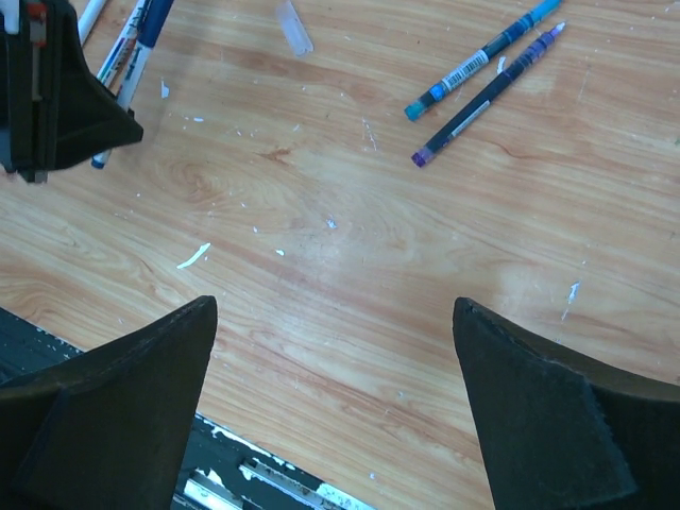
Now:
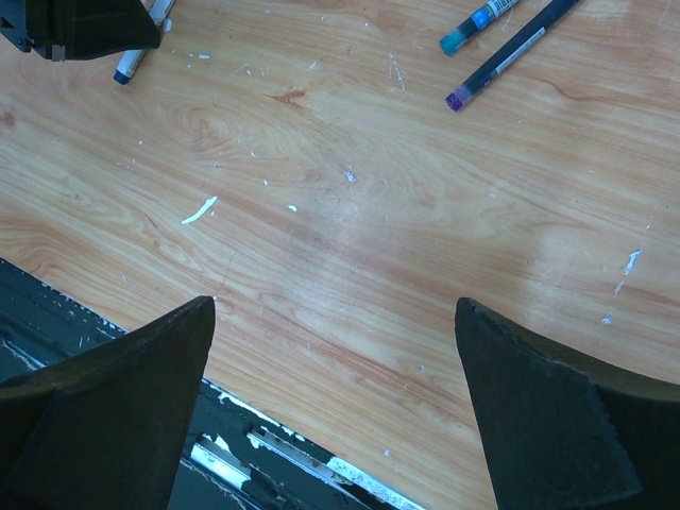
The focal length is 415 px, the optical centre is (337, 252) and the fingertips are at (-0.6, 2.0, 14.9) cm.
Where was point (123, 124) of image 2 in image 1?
[122, 178]
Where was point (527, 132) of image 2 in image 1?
[481, 184]
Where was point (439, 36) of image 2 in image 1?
[404, 105]
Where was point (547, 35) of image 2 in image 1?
[492, 105]
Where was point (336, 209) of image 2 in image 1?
[319, 253]
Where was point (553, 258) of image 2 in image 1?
[508, 291]
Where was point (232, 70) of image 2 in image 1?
[223, 131]
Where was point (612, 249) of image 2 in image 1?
[557, 282]
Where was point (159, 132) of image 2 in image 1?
[156, 185]
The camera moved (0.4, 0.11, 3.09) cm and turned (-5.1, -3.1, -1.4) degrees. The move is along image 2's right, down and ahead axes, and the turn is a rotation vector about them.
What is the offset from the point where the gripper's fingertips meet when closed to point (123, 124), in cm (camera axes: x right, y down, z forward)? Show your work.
Match in image 1: (122, 178)
Lens distortion: small
Corrected for the turn = (122, 178) rotated by (5.1, 3.1, 1.4) degrees = (148, 137)
Disparity in x = 148 − 123 = 25 px
Pixels from centre = 148 − 337 = -189 px
Depth = (focal length × move right − pixels from centre × move ahead) ÷ disparity = (415 × 0.4 − (-189) × 3.09) ÷ 25 = (166 − (-584.01)) ÷ 25 = 750.01 ÷ 25 = 30.0 cm
Right of the camera = (x − centre x) × depth ÷ focal length = (123 − 337) × 30.0 ÷ 415 = -15.5 cm
Down from the camera = (y − centre y) × depth ÷ focal length = (124 − 252) × 30.0 ÷ 415 = -9.3 cm
From the fingertips = (right, down, depth) − fingertips = (-15.5, -9.3, 30.0) − (-0.6, 2.0, 14.9) = (-14.9, -11.3, 15.1) cm
If I closed now, would that point be between the fingertips? no
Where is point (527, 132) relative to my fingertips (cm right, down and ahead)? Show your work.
Match in image 1: (481, 184)
Lens distortion: small
Corrected for the turn = (481, 184) rotated by (5.1, 3.1, 1.4) degrees = (512, 148)
Disparity in y = 148 − 132 = 16 px
Pixels from centre = 148 − 252 = -104 px
Depth = (focal length × move down − pixels from centre × move ahead) ÷ disparity = (415 × 0.11 − (-104) × 3.09) ÷ 16 = (45.65 − (-321.36)) ÷ 16 = 367.01 ÷ 16 = 22.9 cm
Right of the camera = (x − centre x) × depth ÷ focal length = (527 − 337) × 22.9 ÷ 415 = 10.5 cm
Down from the camera = (y − centre y) × depth ÷ focal length = (132 − 252) × 22.9 ÷ 415 = -6.6 cm
From the fingertips = (right, down, depth) − fingertips = (10.5, -6.6, 22.9) − (-0.6, 2.0, 14.9) = (11.1, -8.6, 8.0) cm
If I closed now, would that point be between the fingertips? no
